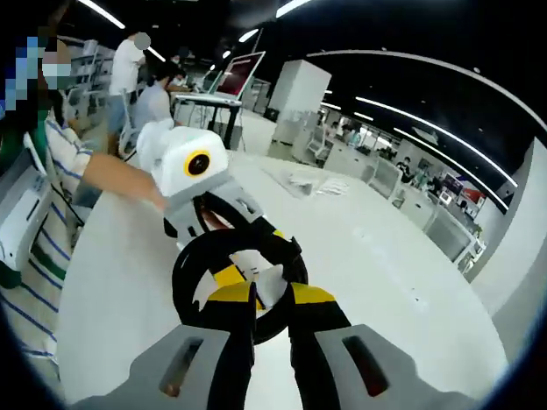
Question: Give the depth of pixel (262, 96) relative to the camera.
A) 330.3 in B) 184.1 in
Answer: B)

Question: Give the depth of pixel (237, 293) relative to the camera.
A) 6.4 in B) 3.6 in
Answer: B)

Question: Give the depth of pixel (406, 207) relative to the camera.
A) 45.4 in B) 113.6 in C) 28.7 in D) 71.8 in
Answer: D)

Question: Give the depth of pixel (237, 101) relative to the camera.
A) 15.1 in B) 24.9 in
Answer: B)

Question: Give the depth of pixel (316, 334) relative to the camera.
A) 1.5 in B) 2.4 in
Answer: B)

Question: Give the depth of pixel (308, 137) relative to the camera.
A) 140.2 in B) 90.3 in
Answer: A)

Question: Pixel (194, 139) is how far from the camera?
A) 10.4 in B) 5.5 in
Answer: B)

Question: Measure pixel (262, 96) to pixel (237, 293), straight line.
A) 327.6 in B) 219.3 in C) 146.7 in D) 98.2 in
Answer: B)

